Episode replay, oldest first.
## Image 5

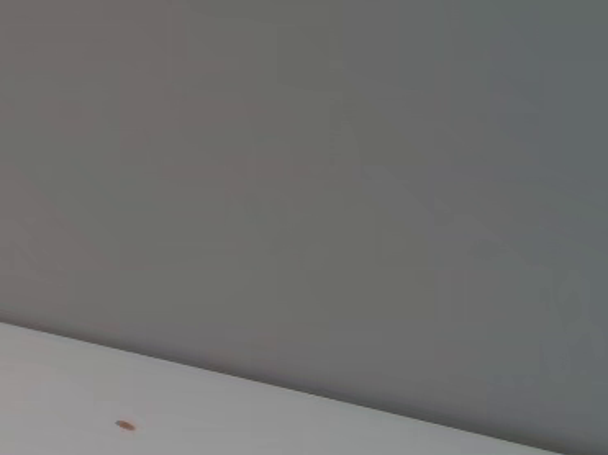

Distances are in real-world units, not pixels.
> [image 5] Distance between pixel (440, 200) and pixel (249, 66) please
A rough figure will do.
10 cm
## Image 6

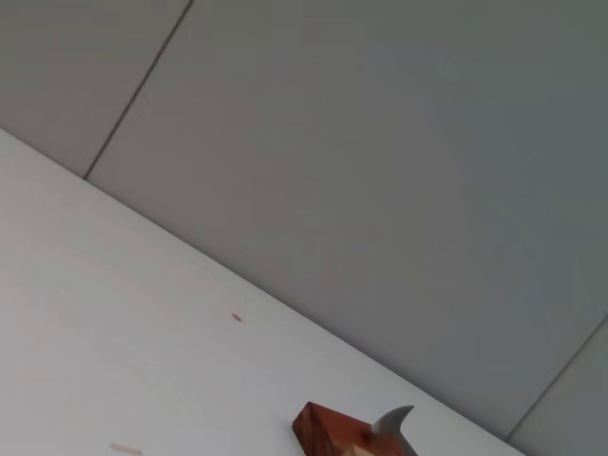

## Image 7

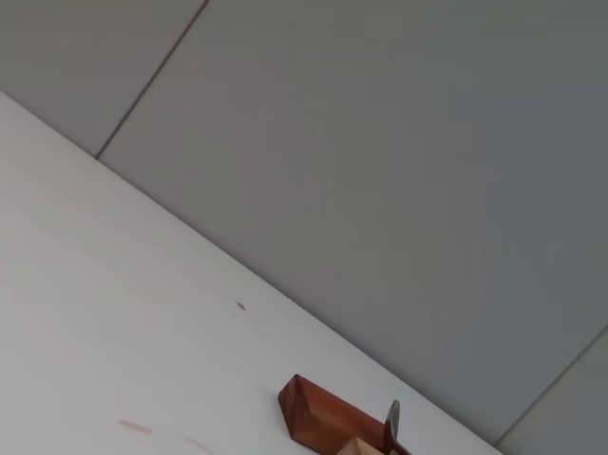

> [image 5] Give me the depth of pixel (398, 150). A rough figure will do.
43 cm
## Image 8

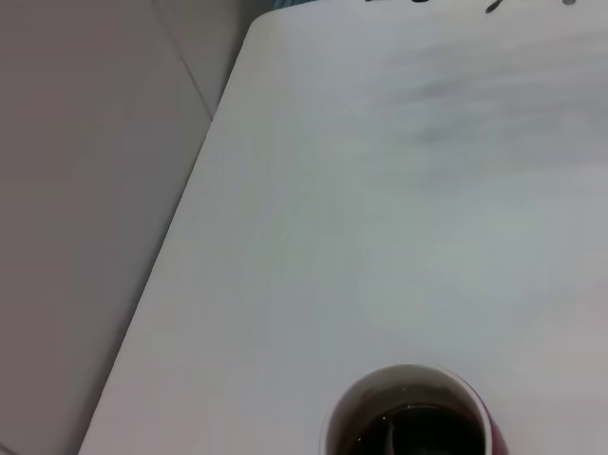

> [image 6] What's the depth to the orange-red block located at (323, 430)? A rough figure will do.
25 cm
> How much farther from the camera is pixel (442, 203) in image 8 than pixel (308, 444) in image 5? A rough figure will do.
8 cm
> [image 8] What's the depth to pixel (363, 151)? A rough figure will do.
54 cm
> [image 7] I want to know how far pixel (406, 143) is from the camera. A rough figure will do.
42 cm
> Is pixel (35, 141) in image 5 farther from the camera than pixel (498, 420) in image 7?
no
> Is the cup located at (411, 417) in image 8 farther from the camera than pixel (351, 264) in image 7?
no
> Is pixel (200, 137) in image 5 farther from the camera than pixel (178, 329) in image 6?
yes
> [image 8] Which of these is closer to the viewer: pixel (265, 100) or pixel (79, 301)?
pixel (79, 301)
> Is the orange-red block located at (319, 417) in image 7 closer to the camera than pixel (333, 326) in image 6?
yes
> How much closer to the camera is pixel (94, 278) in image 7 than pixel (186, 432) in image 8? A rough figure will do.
14 cm
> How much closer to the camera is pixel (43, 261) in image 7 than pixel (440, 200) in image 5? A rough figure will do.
20 cm
